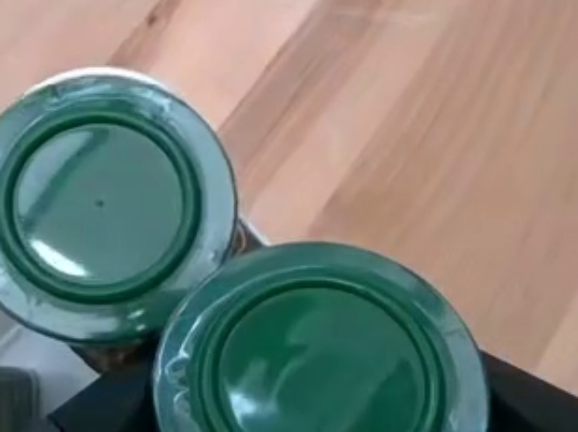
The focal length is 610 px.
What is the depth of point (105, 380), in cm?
8.5
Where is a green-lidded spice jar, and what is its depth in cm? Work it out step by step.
Position in the image: (322, 386)
Edges: (158, 418), (487, 413)
Span in pixels = √((487 - 158)² + (418 - 413)²) = 329 px
Real span ≈ 4.2 cm
Distance = focal length · real span / span in pixels = 610 · 4.2 / 329 = 7.8 cm
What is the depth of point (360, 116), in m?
0.226
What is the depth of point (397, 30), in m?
0.233
